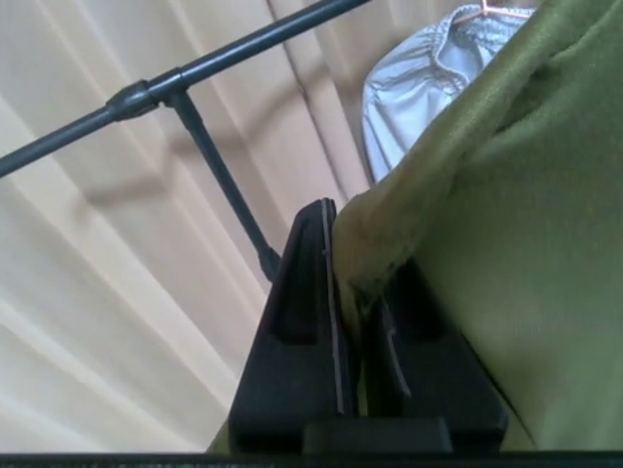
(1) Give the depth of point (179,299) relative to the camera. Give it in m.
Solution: Approximately 0.849 m.
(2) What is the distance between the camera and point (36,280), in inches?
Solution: Approximately 30.0 in.
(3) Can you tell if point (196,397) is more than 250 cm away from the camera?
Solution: Nope.
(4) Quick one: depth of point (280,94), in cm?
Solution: Approximately 68.4 cm.
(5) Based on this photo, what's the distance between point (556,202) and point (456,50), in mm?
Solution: Approximately 542 mm.
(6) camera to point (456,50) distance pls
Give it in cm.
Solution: Approximately 59.0 cm.
